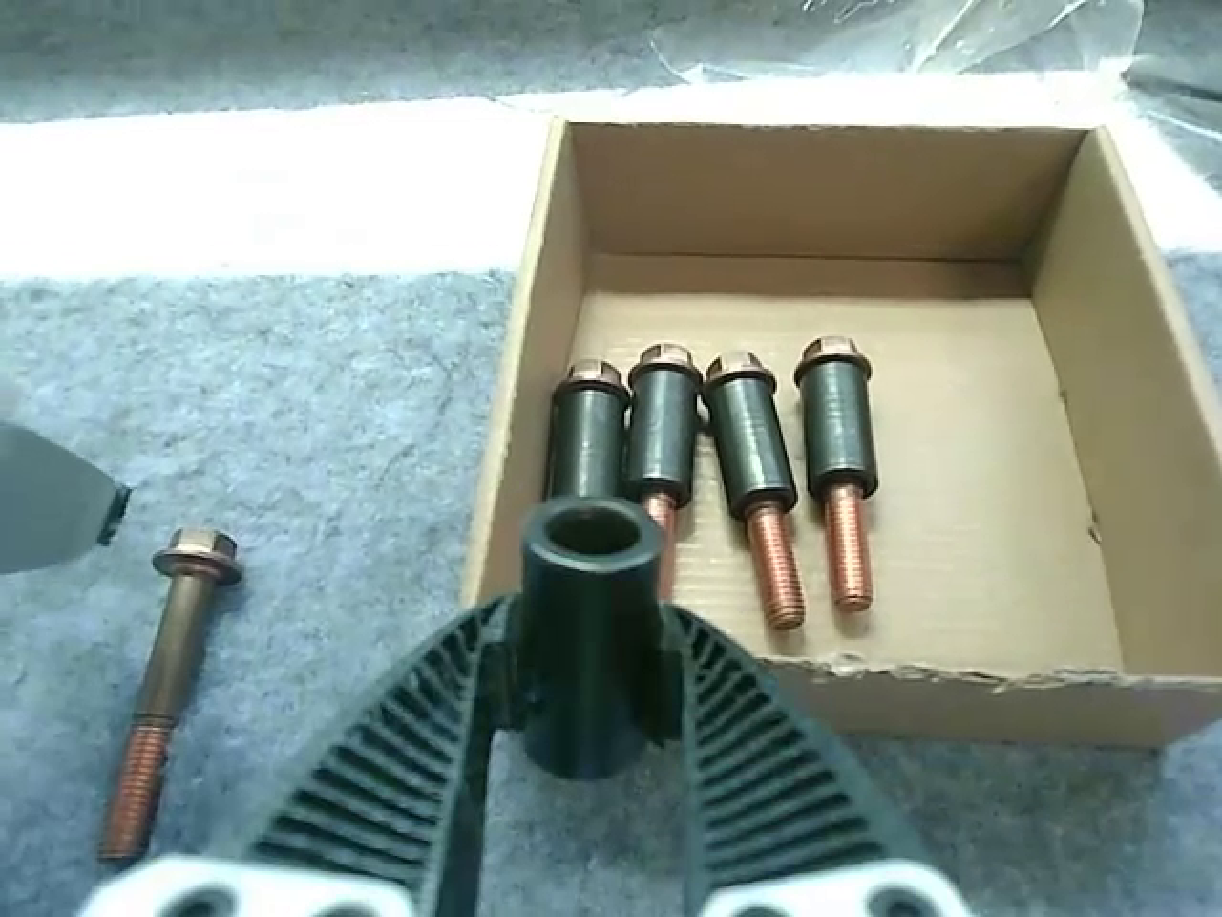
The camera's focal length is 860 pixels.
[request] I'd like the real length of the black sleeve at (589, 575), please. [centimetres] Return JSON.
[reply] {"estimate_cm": 3.8}
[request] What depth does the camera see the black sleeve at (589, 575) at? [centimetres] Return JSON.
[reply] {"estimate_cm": 10.4}
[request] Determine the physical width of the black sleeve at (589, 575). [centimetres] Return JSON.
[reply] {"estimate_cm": 1.9}
